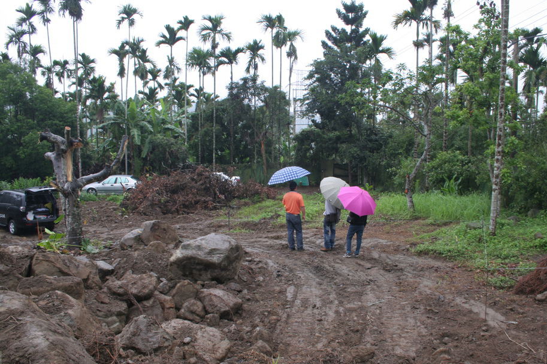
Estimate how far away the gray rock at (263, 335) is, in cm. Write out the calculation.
Opposite edges: (251, 336), (271, 336)
True size ≈ 26.1 cm
Size in pixels = 271 − 251 = 20 px
Focal length ≈ 420 px
Depth = focal length × true size ÷ size in pixels = 420 × 26.1 ÷ 20 = 548.1 cm
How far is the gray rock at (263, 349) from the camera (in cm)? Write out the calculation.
Opposite edges: (253, 344), (273, 353)
True size ≈ 26.1 cm
Size in pixels = √((273 − 253)² + (353 − 344)²) = 22 px
Depth = focal length × true size ÷ size in pixels = 420 × 26.1 ÷ 22 = 498.3 cm
